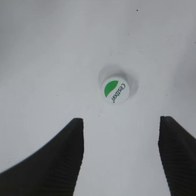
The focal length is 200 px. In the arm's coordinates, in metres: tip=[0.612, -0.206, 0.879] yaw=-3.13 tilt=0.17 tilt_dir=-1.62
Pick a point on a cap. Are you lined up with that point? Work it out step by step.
Cap: pixel (115, 91)
Where the gripper would land: (120, 94)
Error right in the image ≈ -0.005 m
Error up in the image ≈ 0.004 m
Image right, in the arm's axes = (cos(yaw), sin(yaw)) = (cos(-3.13), sin(-3.13)) = (-1.000, -0.012)
Image up, in the arm's axes = (-sin(yaw), cos(yaw)) = (0.012, -1.000)
Move = error right × image right + error up × image up = -0.005 × (-1.000, -0.012) + 0.004 × (0.012, -1.000) = (0.005, -0.004) m
New position = tip + move = (0.612, -0.206) + (0.005, -0.004) = (0.617, -0.210) m
Length of the move = √(0.005² + (-0.004)²) = 0.006 m
Lined up (within 0.02 m)? 0.006 < 0.02, so yes
